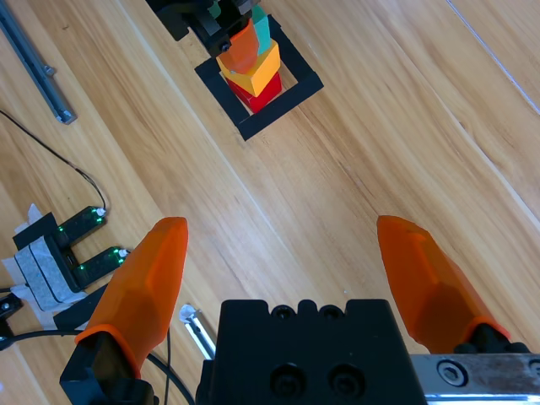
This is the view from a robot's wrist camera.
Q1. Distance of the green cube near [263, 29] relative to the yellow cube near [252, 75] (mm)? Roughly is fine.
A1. 37 millimeters or so.

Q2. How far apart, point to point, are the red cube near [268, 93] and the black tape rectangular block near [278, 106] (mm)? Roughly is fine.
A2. Around 23 millimeters.

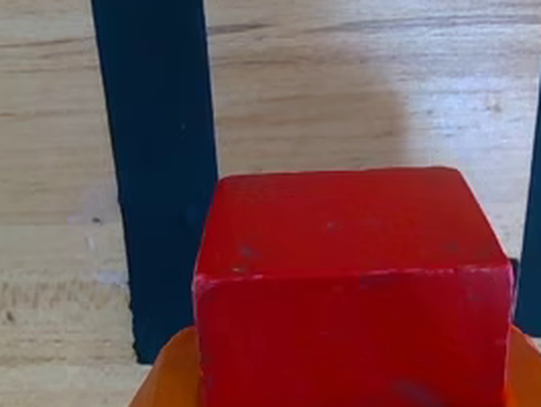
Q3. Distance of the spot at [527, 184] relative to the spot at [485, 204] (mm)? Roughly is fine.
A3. 9 millimeters or so.

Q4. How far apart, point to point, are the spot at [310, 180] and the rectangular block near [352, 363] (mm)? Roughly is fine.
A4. Around 35 millimeters.

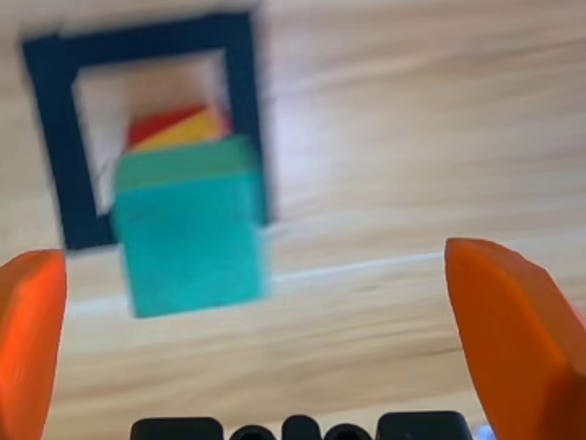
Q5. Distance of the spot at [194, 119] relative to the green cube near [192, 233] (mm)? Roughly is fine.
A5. 87 millimeters or so.

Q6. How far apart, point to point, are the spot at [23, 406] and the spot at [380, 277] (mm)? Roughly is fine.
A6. Around 255 millimeters.

